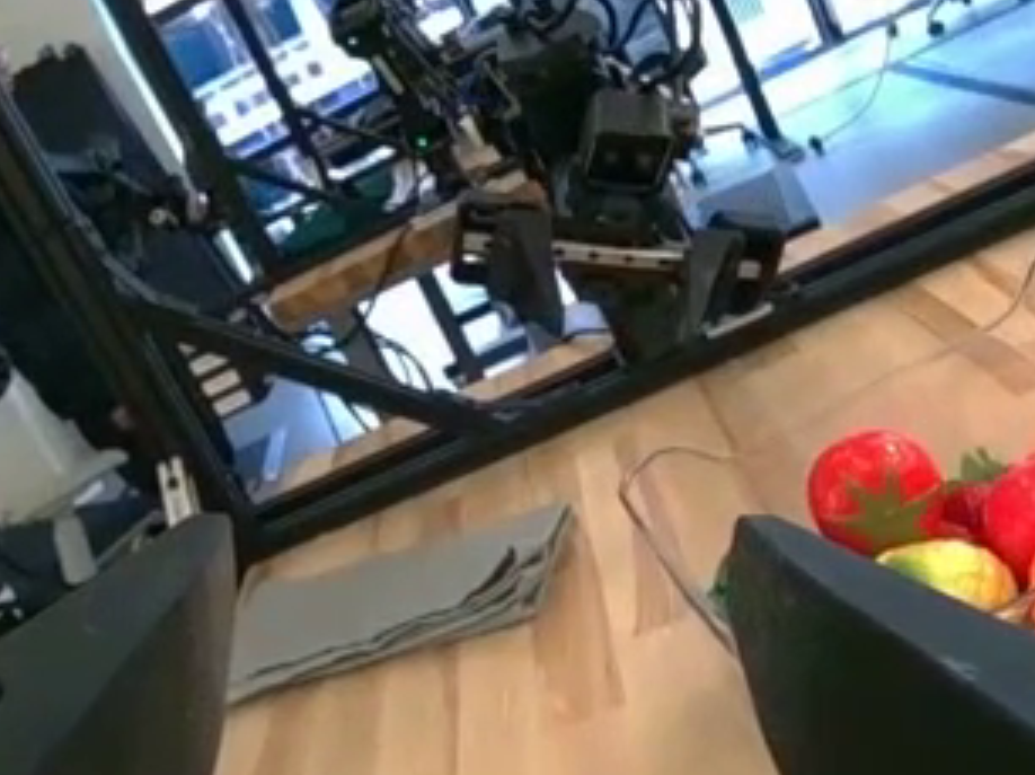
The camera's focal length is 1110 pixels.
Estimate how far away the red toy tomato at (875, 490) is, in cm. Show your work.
Real size ≈ 5.4 cm
Endpoints: (809, 508), (937, 474)
Size in pixels = sqrt((937 - 809)^2 + (508 - 474)^2) = 132 px
Depth = focal length * real size / size in pixels = 1110 * 5.4 / 132 = 45.4 cm
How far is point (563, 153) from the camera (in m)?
0.66
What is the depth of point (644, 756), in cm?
46.8
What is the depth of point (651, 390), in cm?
82.8
